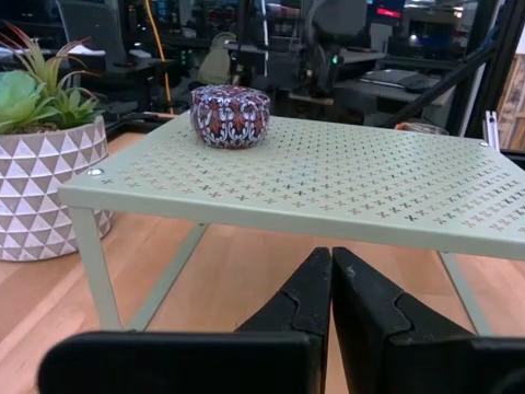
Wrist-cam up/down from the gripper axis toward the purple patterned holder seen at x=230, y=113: Up.
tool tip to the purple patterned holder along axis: 16 centimeters.
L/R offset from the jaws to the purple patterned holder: Left by 6 centimeters.
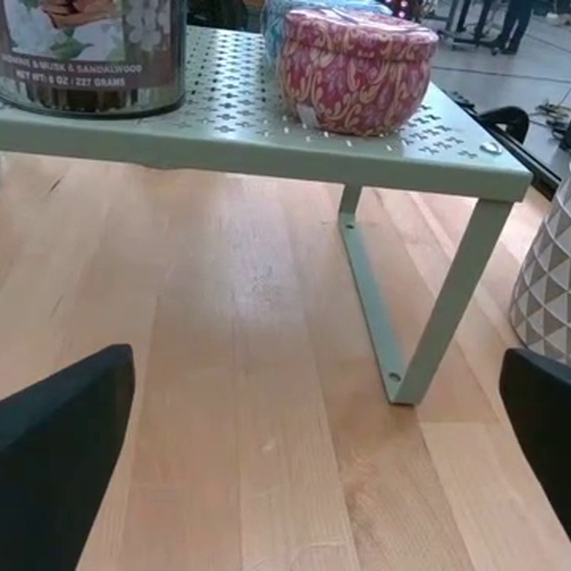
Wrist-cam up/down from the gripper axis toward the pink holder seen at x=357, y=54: Up.
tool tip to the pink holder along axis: 11 centimeters.
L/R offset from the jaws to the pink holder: Right by 2 centimeters.
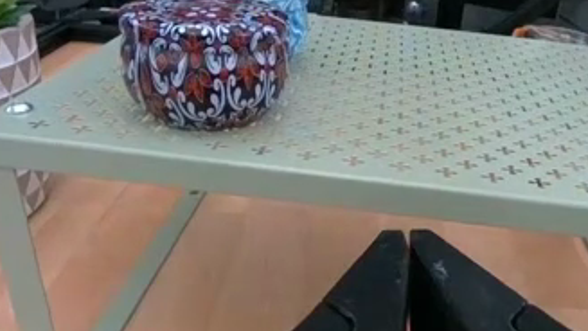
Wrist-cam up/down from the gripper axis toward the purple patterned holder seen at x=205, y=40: Up.
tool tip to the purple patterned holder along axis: 9 centimeters.
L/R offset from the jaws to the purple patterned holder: Left by 5 centimeters.
